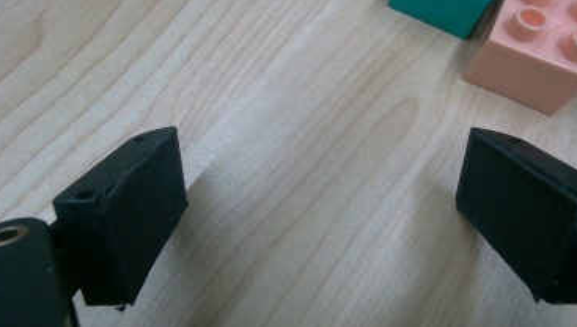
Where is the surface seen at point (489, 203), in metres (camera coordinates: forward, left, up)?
(0.074, -0.045, -0.009)

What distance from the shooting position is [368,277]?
9.3cm

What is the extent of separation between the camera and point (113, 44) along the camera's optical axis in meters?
0.125

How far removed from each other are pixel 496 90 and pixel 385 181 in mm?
53

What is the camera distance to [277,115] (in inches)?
4.44

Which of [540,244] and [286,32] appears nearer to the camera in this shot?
[540,244]

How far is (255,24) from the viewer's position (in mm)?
128

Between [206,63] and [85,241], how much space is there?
77 mm

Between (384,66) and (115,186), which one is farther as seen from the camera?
(384,66)

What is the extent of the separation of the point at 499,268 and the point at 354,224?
4.2 cm

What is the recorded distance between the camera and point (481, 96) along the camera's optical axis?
115 mm

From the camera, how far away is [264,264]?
9.5 centimetres

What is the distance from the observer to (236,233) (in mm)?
98

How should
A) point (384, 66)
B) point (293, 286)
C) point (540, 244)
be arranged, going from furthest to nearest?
1. point (384, 66)
2. point (293, 286)
3. point (540, 244)

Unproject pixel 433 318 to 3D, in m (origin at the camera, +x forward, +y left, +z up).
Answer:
(0.089, -0.038, -0.041)

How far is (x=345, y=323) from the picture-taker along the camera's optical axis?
0.089 meters

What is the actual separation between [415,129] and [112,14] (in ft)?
0.391

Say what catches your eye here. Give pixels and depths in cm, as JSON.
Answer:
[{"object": "pink block", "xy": [544, 49], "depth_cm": 9.8}]
